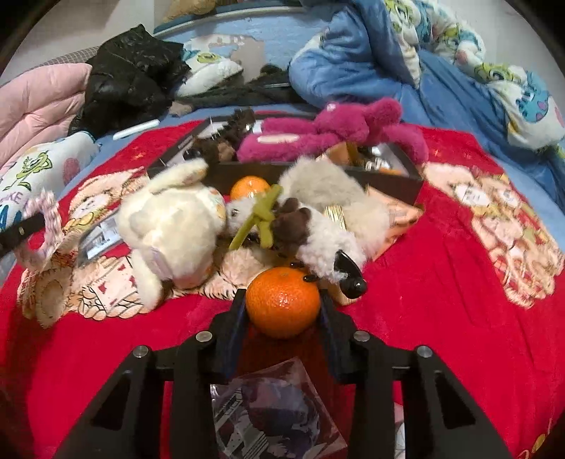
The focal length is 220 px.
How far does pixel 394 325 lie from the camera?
11.9 centimetres

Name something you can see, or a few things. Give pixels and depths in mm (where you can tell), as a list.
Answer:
- grey-and-brown plush (293, 226): 101 mm
- magenta plush (335, 131): 224 mm
- black tray (388, 184): 195 mm
- white plush rabbit (170, 226): 111 mm
- clear packet (275, 417)
- mandarin (283, 300): 98 mm

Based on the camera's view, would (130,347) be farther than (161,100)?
No

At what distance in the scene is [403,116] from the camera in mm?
462

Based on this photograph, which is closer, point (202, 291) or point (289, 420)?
point (289, 420)

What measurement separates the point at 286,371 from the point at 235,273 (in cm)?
7.5

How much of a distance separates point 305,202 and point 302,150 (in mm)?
93

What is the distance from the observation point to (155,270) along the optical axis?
0.377 ft

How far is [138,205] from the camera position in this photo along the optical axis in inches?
5.44

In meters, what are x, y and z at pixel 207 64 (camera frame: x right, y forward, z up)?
(-0.329, 0.676, 0.771)

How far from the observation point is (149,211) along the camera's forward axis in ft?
0.37

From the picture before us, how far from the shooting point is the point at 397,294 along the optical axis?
0.14m

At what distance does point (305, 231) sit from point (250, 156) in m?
0.13

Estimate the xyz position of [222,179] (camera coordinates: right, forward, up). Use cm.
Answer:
(-6.1, 21.3, 6.3)

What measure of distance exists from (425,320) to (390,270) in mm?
48

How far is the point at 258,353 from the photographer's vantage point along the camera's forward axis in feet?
0.37

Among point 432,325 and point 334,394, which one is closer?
point 334,394

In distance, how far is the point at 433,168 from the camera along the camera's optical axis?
0.897ft
